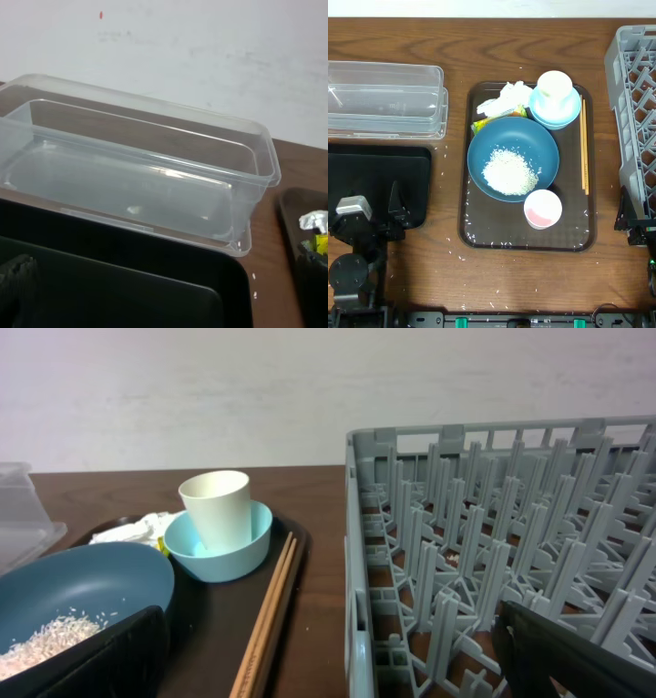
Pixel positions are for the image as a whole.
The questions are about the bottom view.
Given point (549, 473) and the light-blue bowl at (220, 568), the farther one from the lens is point (549, 473).
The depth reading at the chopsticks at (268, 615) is 31 cm.
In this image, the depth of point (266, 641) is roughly 29 cm.
